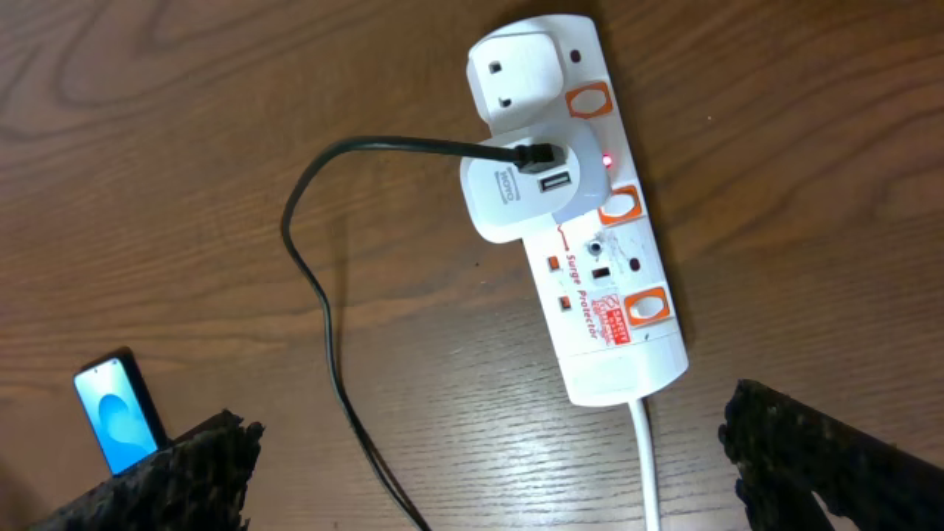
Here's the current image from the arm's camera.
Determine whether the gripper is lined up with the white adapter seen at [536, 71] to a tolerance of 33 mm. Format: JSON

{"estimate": false}

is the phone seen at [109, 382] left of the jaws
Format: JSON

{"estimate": true}

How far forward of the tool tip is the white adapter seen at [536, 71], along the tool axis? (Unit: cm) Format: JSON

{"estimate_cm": 18.6}

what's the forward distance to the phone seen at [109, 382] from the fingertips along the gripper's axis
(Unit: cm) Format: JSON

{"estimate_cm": 25.0}

